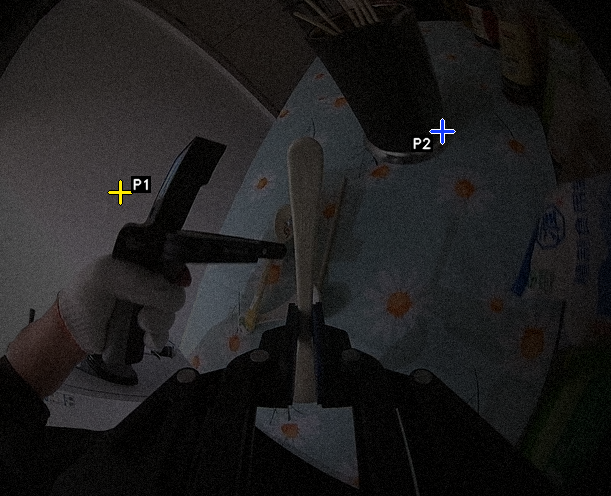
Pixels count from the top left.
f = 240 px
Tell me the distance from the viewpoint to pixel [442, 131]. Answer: 20.6 centimeters
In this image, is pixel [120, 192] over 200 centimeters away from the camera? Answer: No
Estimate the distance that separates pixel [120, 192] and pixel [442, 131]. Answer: 140.2 centimeters
